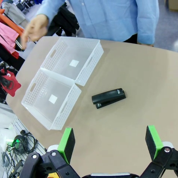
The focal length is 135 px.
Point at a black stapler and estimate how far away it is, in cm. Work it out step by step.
Location: (108, 98)
Opposite edges: (93, 103), (124, 91)
Size in pixels = √((124 − 93)² + (103 − 91)²) = 33 px
Real size ≈ 11.5 cm
Distance = focal length × real size ÷ size in pixels = 135 × 11.5 ÷ 33 = 47.0 cm
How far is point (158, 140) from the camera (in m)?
0.11
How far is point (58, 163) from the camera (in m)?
0.08
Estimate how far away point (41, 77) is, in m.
0.66
